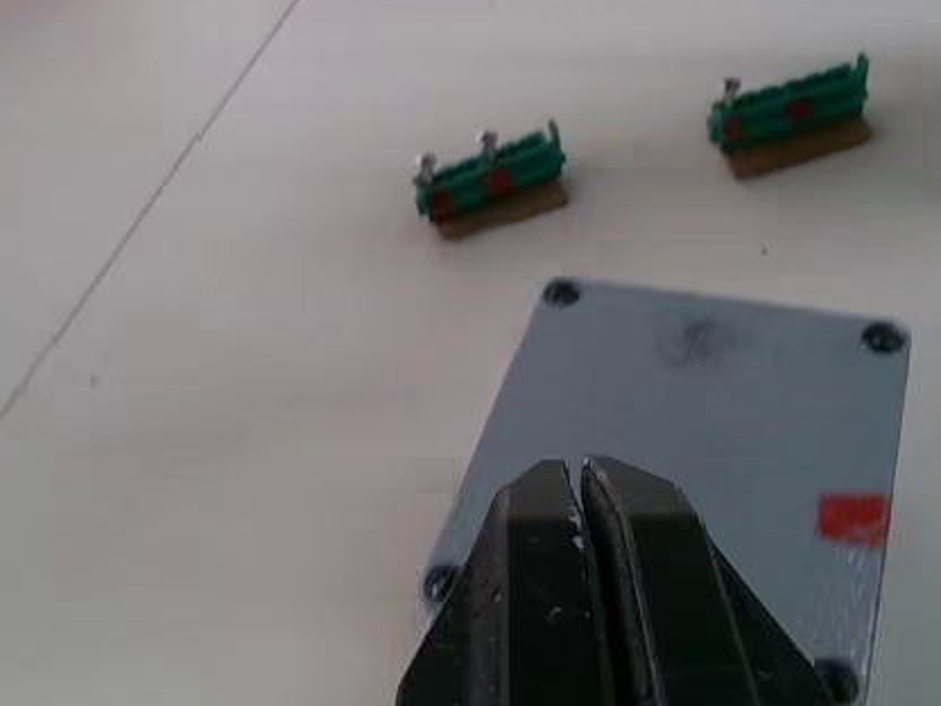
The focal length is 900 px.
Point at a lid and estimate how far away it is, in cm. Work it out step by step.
Pixel: (715, 401)
Edges: (482, 429), (887, 526)
Apparent span = √((887 - 482)² + (526 - 429)²) = 416 px
Physical span ≈ 7.0 cm
Distance = focal length · physical span / apparent span = 900 · 7.0 / 416 = 15.1 cm
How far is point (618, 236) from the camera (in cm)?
26.7
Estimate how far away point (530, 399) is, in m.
0.167
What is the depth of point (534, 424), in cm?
16.4
